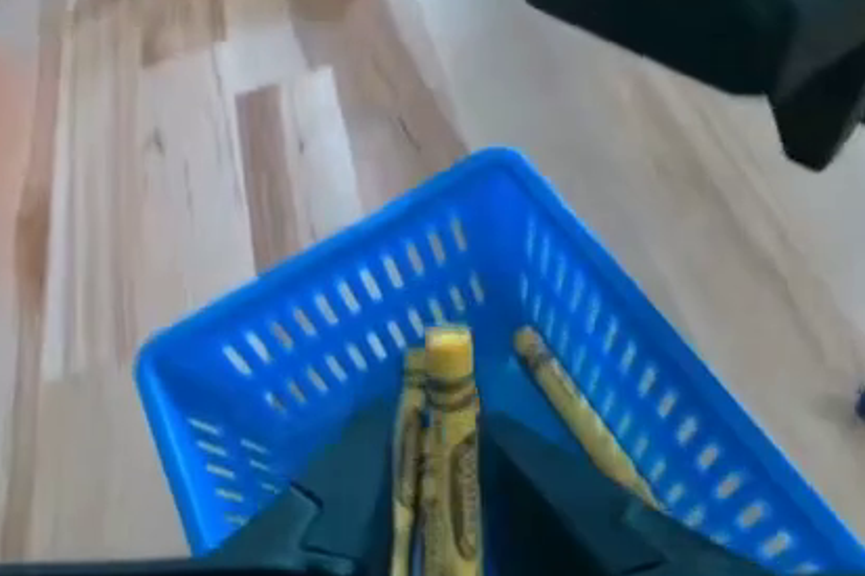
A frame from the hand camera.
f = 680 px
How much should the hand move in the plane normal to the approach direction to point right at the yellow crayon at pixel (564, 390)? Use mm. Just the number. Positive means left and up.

-39, -30

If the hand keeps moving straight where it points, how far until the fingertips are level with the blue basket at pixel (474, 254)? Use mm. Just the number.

94

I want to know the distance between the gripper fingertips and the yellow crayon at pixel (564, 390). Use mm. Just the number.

92

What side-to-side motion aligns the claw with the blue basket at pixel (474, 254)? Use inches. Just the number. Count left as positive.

-0.6

